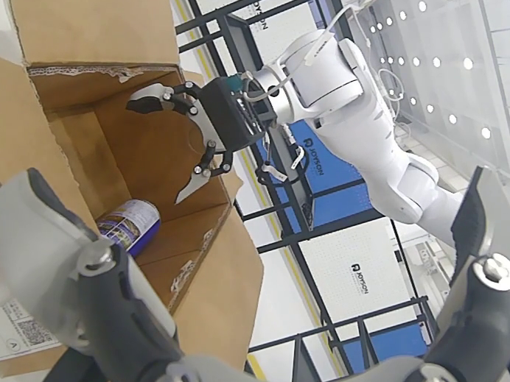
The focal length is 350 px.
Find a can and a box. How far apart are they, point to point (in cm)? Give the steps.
Can: at (129, 225), depth ≈ 43.8 cm
Box: at (222, 281), depth ≈ 42.2 cm
Offset across the image ≈ 13.7 cm
Depth offset = 43.8 − 42.2 = 1.6 cm
Total distance = √(offset across the image² + depth offset²) = √(13.7² + 1.6²) = 13.8 cm
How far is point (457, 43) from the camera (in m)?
5.888
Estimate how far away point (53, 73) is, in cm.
27.2
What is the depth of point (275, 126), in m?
0.432
